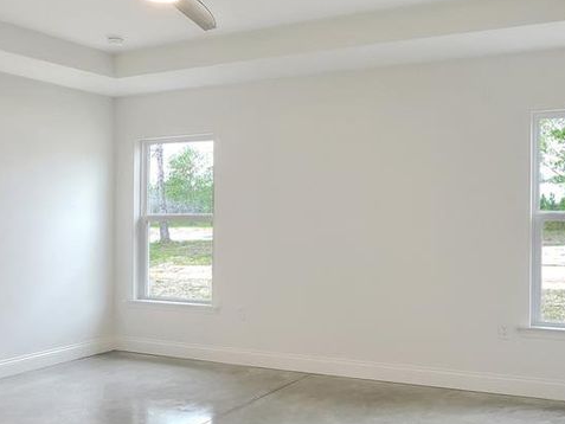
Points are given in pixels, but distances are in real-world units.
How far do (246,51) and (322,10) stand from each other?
2.48 feet

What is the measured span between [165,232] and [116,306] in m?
0.87

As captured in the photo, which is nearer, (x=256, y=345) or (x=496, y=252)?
(x=496, y=252)

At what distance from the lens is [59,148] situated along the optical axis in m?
5.82

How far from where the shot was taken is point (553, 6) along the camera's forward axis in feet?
13.3

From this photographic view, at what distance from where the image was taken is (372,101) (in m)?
5.27

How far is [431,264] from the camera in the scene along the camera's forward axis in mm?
5039

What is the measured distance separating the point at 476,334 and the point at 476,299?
0.84 ft

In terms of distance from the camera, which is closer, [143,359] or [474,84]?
[474,84]

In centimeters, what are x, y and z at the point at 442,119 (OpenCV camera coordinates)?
(118, -69, 502)

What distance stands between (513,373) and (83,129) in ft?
13.6

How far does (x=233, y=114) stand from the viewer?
5.84 meters

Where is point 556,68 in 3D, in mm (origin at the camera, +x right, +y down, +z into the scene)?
(1874, -986, 4683)

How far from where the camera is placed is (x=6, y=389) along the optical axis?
4.87 m

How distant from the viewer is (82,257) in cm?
609

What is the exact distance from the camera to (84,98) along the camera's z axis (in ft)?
20.0

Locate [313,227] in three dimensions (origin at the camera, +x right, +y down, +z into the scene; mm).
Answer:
(249, 132, 5504)

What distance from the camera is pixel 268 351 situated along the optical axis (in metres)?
5.66

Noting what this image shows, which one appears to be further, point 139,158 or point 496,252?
point 139,158

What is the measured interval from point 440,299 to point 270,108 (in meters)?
2.09

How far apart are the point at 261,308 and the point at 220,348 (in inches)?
21.3
